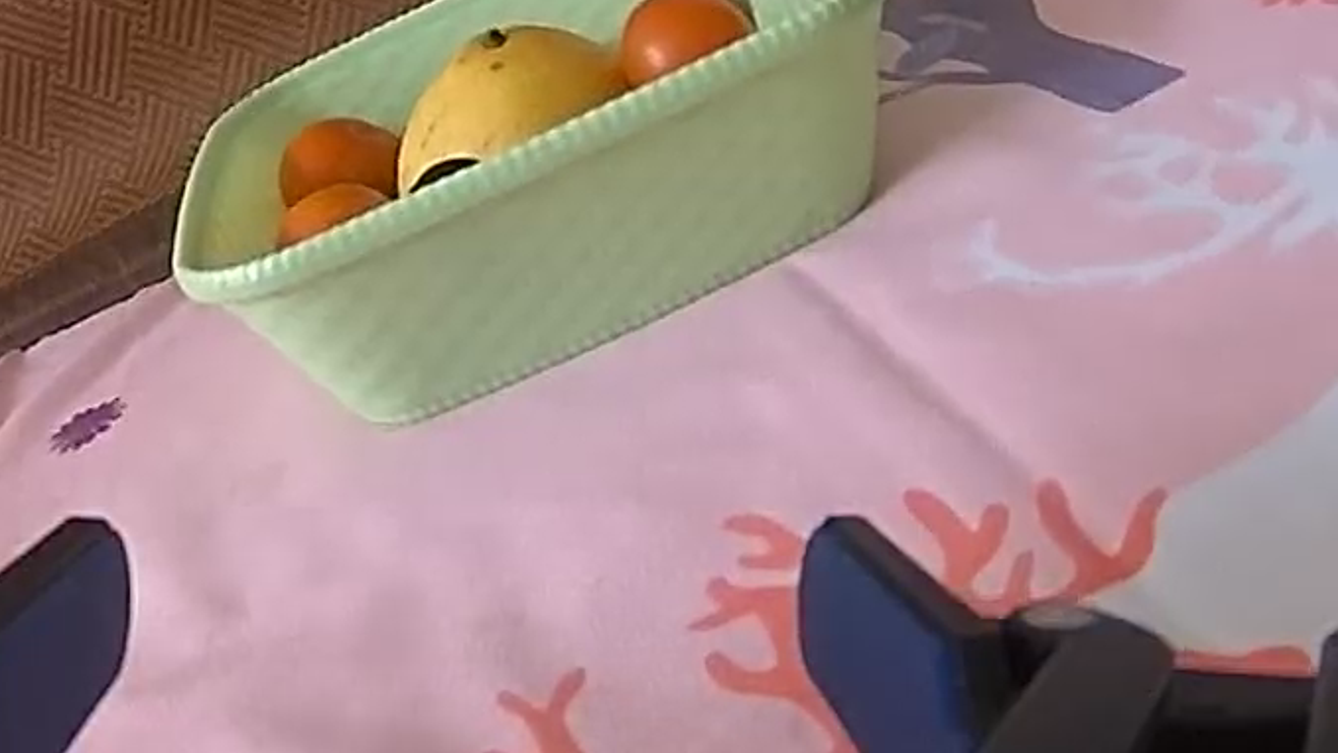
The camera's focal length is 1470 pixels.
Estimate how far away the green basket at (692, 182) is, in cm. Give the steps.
Actual size ≈ 14.9 cm
Opposite edges: (226, 307), (884, 1)
Apparent size = √((884 - 226)² + (307 - 1)²) = 726 px
Depth = focal length · actual size / apparent size = 1470 · 14.9 / 726 = 30.2 cm
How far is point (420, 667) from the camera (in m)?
0.248
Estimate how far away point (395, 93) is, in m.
0.450
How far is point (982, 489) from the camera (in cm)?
22.3
